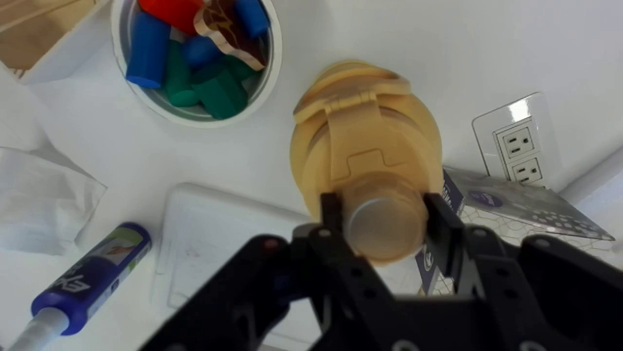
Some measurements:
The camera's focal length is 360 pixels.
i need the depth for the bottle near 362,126 roughly 0.164 m
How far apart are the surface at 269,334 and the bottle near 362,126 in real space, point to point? roughly 0.411 m
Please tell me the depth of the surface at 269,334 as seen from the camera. roughly 0.488 m
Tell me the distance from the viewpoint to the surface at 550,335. roughly 0.073 m
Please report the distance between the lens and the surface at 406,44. roughly 0.358 m
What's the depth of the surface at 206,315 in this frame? roughly 0.087 m
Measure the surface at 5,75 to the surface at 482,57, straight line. roughly 0.504 m
